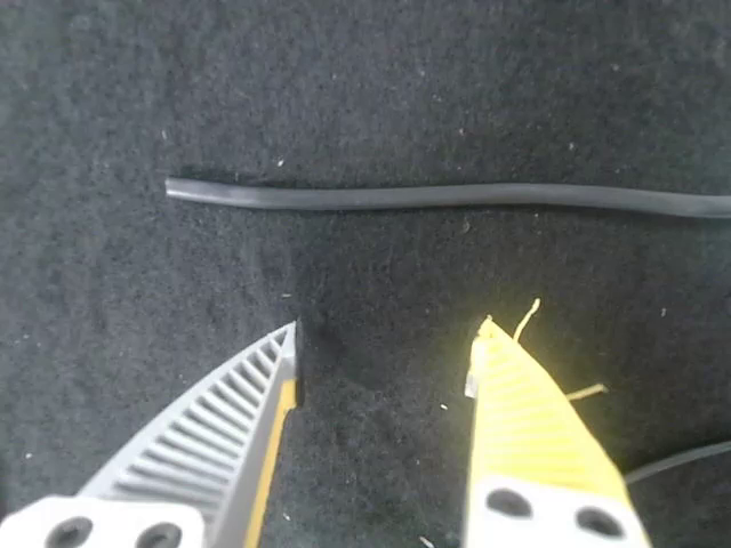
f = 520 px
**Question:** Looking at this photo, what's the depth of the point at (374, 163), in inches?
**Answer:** Approximately 4.8 inches.

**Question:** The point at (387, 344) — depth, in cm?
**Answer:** The point at (387, 344) sits about 12.9 centimeters away.

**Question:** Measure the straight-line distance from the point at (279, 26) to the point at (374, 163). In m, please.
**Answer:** Roughly 0.036 meters in a straight line.

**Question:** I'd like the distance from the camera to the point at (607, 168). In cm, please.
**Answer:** Around 12.2 centimeters.

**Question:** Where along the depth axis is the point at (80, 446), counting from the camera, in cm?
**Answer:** Roughly 13.3 centimeters from the viewpoint.

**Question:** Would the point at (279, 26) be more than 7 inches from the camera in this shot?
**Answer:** No

